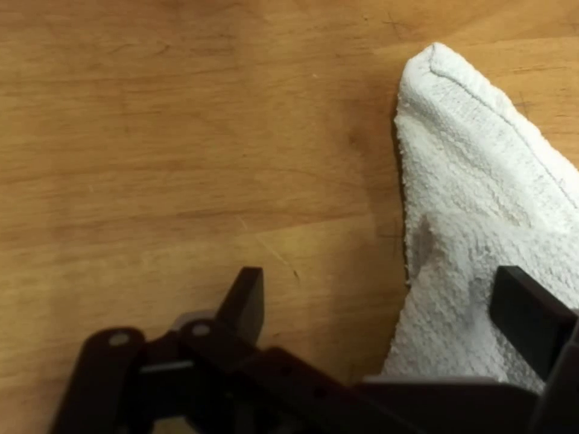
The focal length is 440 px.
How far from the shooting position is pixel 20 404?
0.135 m

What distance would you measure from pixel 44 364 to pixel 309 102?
0.445 feet

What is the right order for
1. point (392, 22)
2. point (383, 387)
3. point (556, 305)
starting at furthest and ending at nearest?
point (392, 22) > point (556, 305) > point (383, 387)

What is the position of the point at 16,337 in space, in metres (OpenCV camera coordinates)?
(-0.086, 0.038, 0.140)

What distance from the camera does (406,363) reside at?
0.510ft

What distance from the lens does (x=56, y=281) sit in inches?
5.78

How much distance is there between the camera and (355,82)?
7.64 inches

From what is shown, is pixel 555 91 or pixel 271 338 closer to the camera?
pixel 271 338

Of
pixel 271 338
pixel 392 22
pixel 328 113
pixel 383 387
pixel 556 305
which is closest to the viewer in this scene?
pixel 383 387

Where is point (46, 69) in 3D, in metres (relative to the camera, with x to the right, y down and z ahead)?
(-0.090, -0.055, 0.166)

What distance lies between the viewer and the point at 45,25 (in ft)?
0.559

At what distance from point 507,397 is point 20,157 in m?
0.164

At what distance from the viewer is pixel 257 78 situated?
184 mm

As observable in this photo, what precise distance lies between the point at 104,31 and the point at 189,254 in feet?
0.312

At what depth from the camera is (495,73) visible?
0.213 metres

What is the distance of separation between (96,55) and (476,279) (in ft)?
0.547

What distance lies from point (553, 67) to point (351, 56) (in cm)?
10.9

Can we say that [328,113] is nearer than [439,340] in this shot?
No

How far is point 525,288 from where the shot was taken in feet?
0.453

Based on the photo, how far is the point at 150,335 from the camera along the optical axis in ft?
0.486

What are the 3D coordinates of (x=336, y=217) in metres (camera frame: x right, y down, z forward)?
(0.018, 0.000, 0.174)

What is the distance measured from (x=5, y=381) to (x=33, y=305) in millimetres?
24
